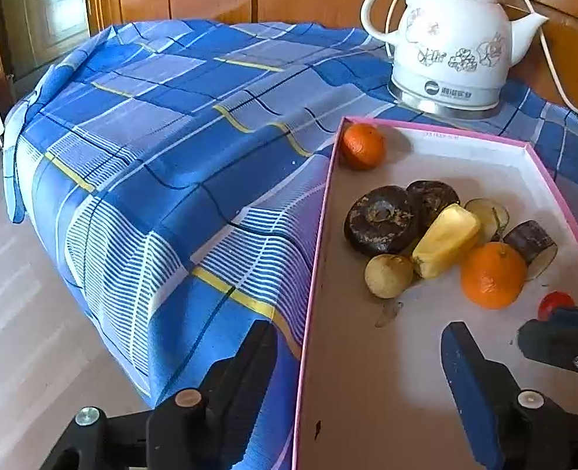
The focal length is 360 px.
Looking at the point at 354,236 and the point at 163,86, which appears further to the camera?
the point at 163,86

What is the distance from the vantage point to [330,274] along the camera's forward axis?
0.221 meters

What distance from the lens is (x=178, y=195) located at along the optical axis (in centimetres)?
26.3

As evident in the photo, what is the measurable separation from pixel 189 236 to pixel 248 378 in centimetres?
16.5

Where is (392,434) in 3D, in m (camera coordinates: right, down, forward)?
(0.046, 0.097, 0.150)

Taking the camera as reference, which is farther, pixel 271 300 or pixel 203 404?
pixel 271 300

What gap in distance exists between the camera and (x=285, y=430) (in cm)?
14.9

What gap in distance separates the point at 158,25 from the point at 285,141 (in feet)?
2.064

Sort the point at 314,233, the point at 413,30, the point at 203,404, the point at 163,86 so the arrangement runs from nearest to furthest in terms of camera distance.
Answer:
the point at 203,404
the point at 314,233
the point at 413,30
the point at 163,86

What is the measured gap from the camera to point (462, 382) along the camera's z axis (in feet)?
0.275

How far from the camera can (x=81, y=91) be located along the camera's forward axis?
1.693 ft

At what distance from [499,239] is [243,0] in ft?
2.655

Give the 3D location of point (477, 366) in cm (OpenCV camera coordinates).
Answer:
(4.9, 3.6, 8.2)

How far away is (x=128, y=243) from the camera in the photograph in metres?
0.252

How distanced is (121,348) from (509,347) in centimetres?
26.7

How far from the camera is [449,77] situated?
35.0cm

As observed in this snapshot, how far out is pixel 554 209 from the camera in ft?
0.756

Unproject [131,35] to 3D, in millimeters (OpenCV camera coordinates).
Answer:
(-373, -431, 660)

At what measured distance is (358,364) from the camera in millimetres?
178

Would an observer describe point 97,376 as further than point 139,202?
Yes

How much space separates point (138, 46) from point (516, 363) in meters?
0.804

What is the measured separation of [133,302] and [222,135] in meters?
0.191

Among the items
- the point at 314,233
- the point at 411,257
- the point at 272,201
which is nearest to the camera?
the point at 411,257
